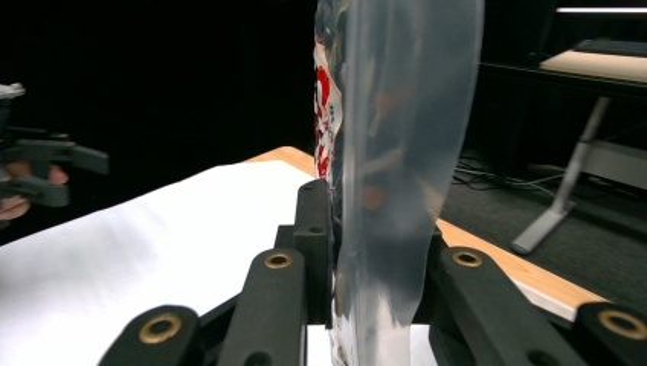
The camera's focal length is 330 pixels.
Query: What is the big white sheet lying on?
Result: The white sheet is on a table with a wooden edge.
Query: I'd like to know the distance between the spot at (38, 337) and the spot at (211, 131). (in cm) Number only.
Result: 98.5
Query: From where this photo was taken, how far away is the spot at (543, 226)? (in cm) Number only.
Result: 143.2
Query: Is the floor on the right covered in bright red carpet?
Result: No, it's dark grey.
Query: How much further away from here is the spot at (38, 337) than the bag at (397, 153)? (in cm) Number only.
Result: 28.2
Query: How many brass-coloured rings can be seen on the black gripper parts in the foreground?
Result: Four
